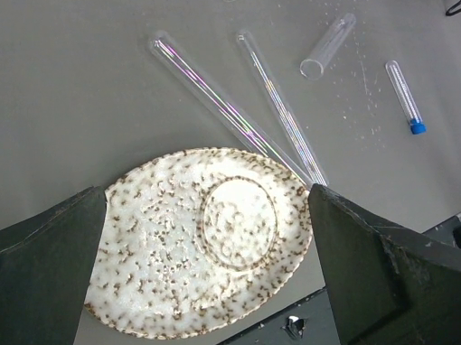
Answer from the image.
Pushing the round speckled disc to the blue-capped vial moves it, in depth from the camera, farther
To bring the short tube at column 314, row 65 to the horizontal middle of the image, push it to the left.
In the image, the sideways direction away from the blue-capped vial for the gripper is left.
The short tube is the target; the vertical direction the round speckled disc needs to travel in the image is up.
